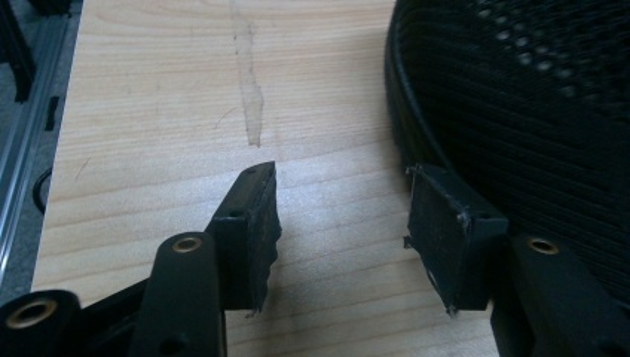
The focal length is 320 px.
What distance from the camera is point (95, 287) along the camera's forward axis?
0.107m

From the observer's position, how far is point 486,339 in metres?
0.100

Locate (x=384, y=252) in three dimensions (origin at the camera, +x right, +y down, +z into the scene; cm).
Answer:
(2.4, 2.5, 11.1)

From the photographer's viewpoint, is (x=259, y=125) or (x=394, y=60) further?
(x=259, y=125)

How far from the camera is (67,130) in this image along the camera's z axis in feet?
0.440

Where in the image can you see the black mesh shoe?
(522,112)

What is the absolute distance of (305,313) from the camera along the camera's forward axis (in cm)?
10.4

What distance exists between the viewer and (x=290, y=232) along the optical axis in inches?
4.51

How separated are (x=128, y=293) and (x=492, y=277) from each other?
77 millimetres

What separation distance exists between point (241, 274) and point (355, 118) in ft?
0.279

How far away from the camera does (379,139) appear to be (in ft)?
0.429

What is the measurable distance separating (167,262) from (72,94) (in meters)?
0.124

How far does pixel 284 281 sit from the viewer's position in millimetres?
108

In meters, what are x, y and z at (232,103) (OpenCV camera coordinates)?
(-0.036, -0.032, 0.139)

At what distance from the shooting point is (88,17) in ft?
0.538

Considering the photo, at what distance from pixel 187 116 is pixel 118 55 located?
0.053 meters

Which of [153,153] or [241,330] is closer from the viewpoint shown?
[241,330]

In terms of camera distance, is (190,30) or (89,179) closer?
(89,179)
